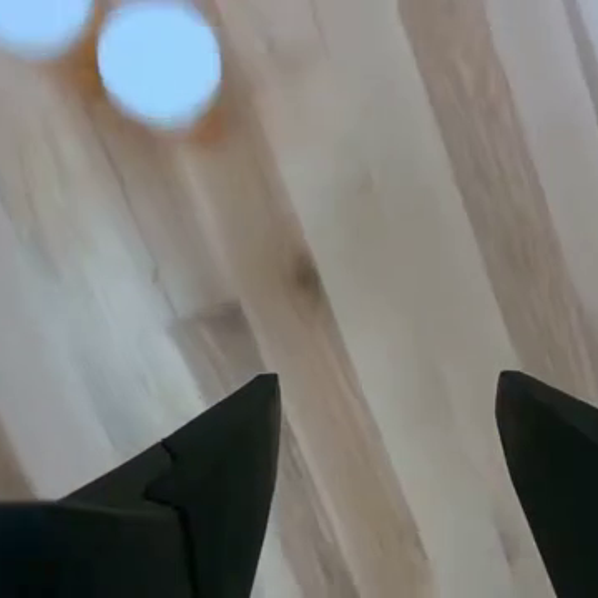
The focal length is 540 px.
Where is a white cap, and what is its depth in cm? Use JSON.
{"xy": [158, 47], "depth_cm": 20.2}
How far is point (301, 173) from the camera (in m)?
0.279
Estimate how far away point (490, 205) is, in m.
0.296
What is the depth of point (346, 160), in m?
0.282
